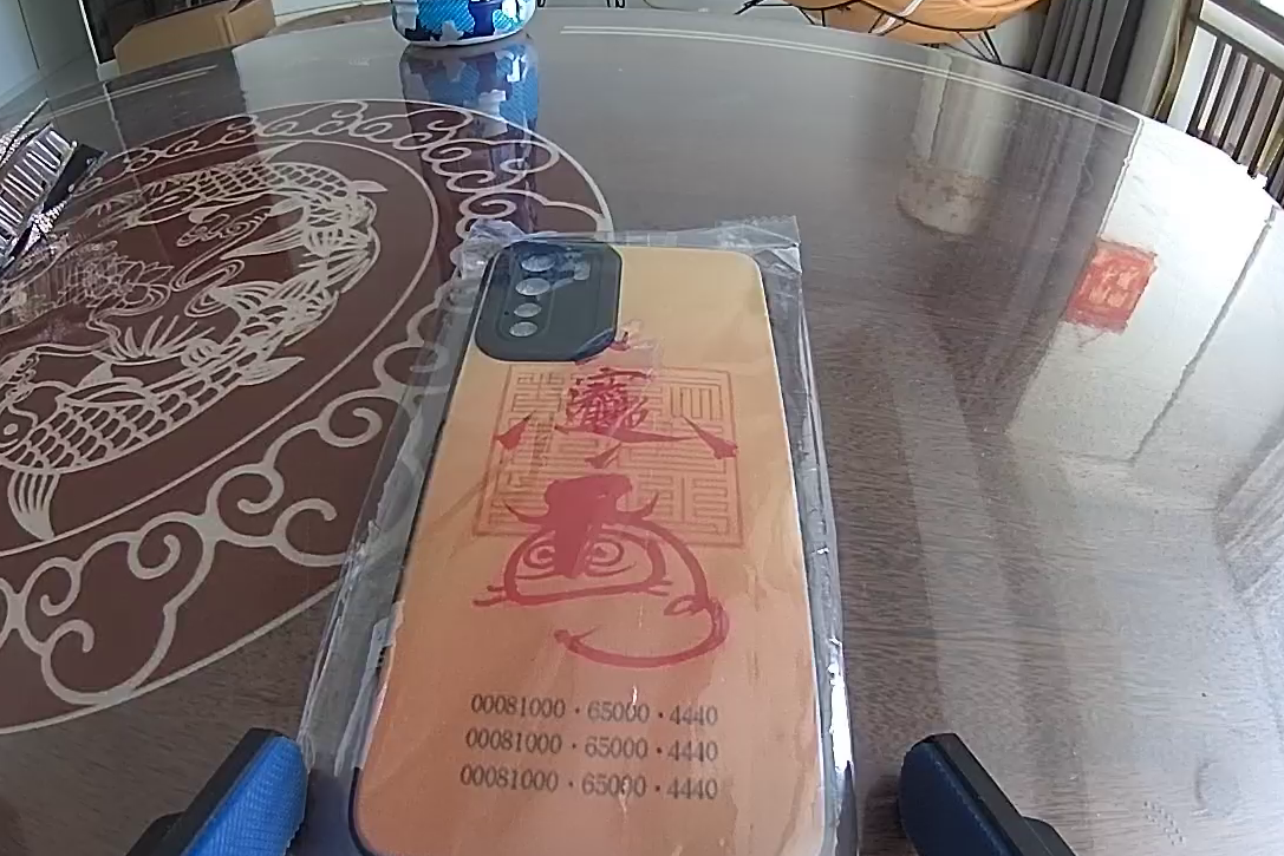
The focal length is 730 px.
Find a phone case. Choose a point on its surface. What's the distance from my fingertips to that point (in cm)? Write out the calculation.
Where the fingertips would meet: pixel (603, 731), depth ≈ 12.9 cm
Phone case: pixel (594, 705), depth ≈ 10.2 cm
Ahead = object depth - fingertip depth = 10.2 - 12.9 = -2.7 cm
Right of the fingertips ≈ -0.1 cm
Down from the fingertips ≈ -1.2 cm
Distance = √(ahead² + right² + down²) = √((-2.7)² + (-0.1)² + (-1.2)²) = 3.0 cm
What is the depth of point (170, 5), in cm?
218.0
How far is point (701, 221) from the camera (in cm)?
21.7
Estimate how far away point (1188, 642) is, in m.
0.124
